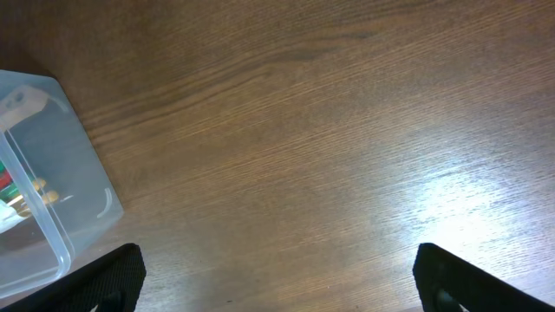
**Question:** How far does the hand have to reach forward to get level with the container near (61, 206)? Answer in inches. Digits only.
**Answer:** 4.8

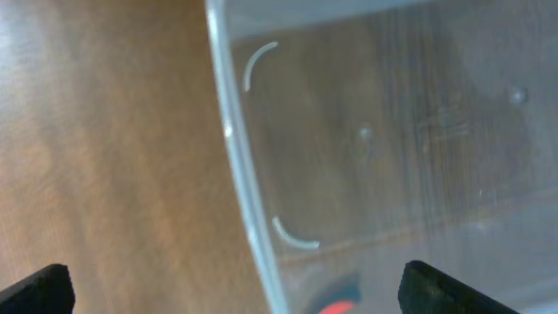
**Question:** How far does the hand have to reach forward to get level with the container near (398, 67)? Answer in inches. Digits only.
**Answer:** 7.0

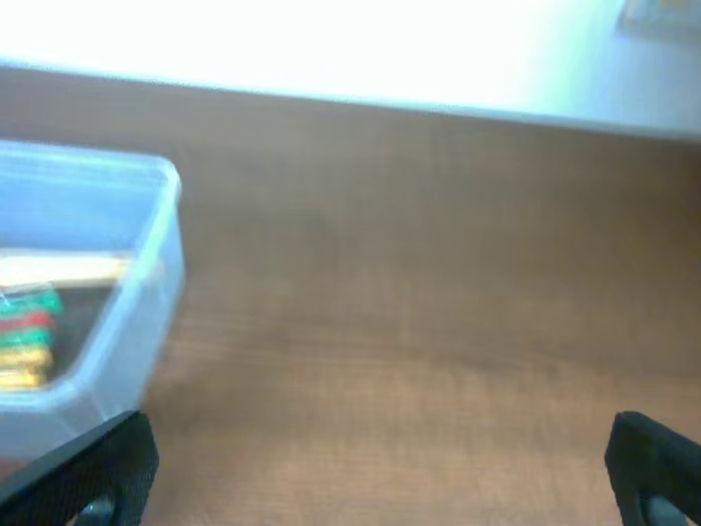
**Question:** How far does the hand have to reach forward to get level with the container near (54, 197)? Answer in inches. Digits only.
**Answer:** 10.3

